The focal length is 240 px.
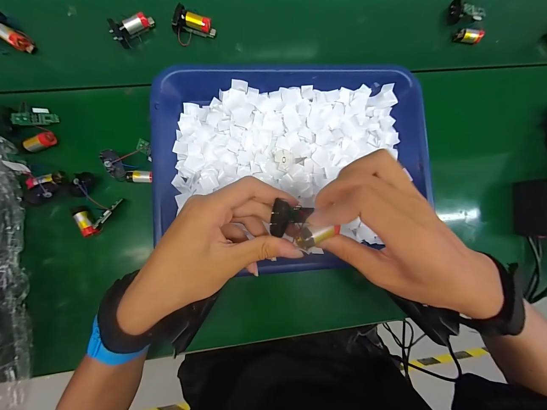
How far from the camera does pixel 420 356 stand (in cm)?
112.4

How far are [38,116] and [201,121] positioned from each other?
0.191 metres

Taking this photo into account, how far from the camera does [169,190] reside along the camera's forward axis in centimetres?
28.2

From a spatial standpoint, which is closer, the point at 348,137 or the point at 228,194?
the point at 228,194

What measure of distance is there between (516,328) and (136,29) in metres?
0.491

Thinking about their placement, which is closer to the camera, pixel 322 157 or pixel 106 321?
pixel 106 321

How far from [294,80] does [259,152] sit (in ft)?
0.336

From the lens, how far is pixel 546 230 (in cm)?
31.0

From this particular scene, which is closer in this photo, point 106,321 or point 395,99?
point 106,321

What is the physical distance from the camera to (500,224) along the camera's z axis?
374mm

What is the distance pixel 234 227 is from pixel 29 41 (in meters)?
0.353

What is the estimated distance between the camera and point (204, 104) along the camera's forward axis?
0.311 meters

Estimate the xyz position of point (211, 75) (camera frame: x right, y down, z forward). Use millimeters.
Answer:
(-76, -158, 291)

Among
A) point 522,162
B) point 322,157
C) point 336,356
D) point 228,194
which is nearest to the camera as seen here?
point 228,194

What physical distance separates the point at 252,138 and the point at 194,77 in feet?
0.324

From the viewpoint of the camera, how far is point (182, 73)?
0.280 m

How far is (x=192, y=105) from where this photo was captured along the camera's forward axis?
12.23 inches

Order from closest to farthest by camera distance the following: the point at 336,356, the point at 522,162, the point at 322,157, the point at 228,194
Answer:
1. the point at 228,194
2. the point at 322,157
3. the point at 336,356
4. the point at 522,162

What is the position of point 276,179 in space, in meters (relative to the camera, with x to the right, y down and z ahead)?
(0.004, -0.032, 0.301)

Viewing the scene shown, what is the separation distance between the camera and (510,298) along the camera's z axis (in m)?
0.175

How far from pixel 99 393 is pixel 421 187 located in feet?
1.329

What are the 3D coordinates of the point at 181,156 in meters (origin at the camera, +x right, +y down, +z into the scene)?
(-0.112, -0.059, 0.291)

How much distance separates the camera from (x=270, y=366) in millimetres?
322
